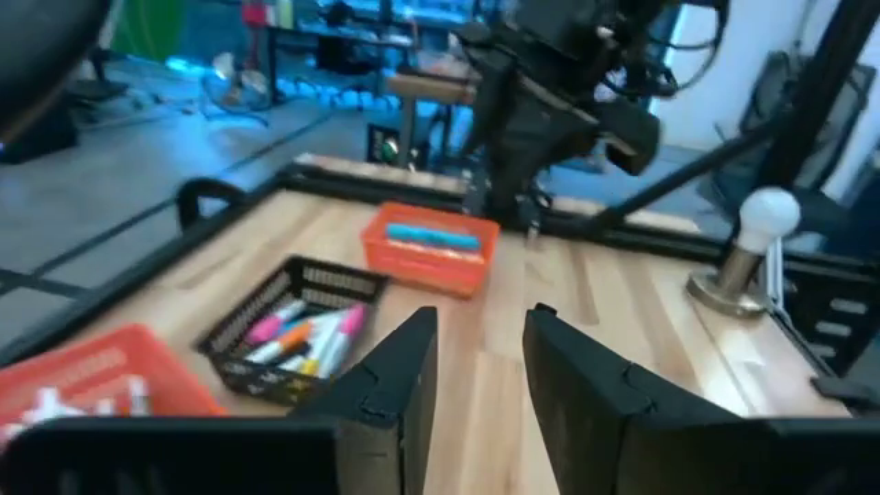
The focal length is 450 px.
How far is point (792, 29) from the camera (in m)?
3.052
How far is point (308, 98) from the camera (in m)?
4.636
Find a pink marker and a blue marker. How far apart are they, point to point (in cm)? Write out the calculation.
Pink marker: pixel (267, 327), depth ≈ 39.5 cm
Blue marker: pixel (450, 238), depth ≈ 57.6 cm
Offset in the image plane ≈ 18.6 cm
Depth offset = 57.6 - 39.5 = 18.1 cm
Total distance = √(offset in the image plane² + depth offset²) = √(18.6² + 18.1²) = 26.0 cm
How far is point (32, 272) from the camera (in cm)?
177.4
